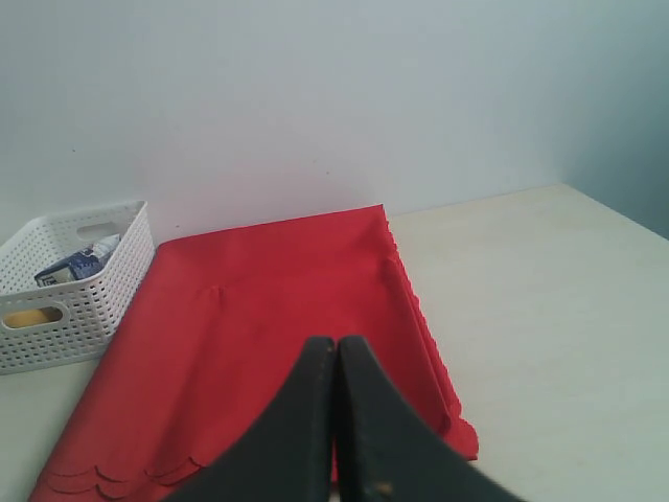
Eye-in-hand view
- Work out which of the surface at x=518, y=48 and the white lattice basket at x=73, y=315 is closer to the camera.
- The white lattice basket at x=73, y=315
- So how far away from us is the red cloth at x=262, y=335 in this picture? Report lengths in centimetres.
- Approx. 48.9 centimetres
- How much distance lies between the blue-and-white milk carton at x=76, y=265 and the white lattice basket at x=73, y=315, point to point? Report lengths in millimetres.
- Approx. 54 millimetres
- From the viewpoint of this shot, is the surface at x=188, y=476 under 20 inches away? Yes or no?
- Yes
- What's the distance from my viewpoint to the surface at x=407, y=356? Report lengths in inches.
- Approx. 16.4 inches
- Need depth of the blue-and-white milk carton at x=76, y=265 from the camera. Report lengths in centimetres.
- Approx. 51.4 centimetres
